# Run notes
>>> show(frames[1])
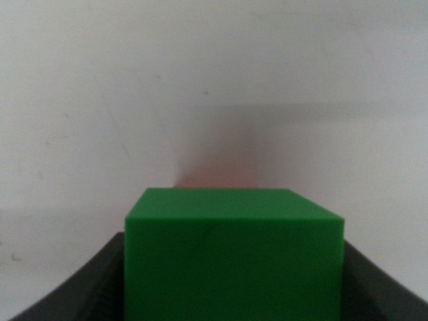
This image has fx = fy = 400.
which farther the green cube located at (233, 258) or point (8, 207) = point (8, 207)
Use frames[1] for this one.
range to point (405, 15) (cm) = 23
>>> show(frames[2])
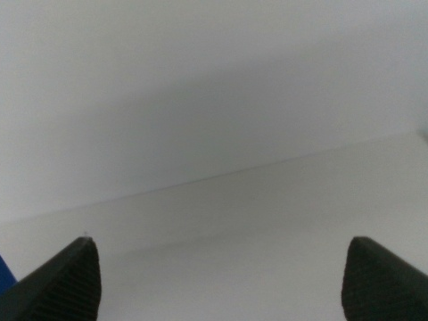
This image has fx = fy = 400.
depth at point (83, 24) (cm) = 56
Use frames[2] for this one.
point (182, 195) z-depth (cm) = 63
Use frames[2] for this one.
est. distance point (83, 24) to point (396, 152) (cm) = 48
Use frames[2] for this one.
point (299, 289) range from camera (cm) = 41
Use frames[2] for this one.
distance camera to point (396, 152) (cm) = 60
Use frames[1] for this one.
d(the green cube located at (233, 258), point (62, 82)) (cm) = 17
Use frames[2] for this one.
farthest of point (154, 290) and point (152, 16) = point (152, 16)
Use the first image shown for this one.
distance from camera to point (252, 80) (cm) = 23
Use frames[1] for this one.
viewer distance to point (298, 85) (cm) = 23
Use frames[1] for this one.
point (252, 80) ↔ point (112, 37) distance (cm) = 8
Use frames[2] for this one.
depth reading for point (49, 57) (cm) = 58
